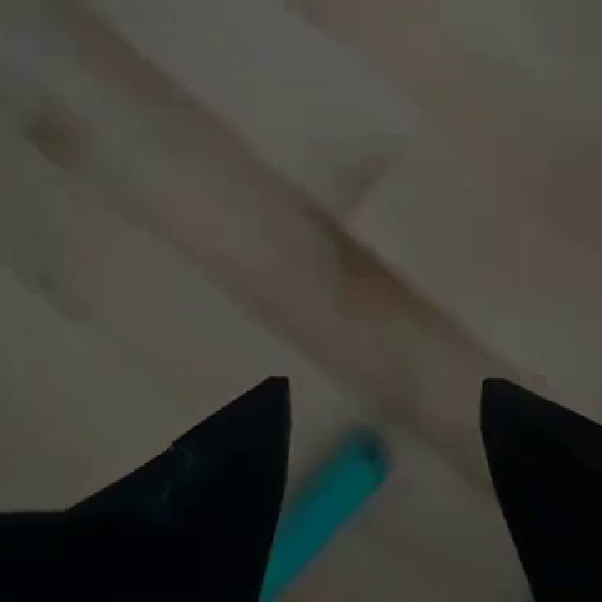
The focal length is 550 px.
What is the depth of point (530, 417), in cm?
8.4
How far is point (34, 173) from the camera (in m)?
0.209
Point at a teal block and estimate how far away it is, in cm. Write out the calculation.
Position in the image: (323, 509)
Edge pixels: (294, 495), (335, 532)
Apparent size = √((335 - 294)² + (532 - 495)²) = 55 px
Real size ≈ 2.2 cm
Depth = focal length × real size / apparent size = 550 × 2.2 / 55 = 22.0 cm
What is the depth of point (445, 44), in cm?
18.6
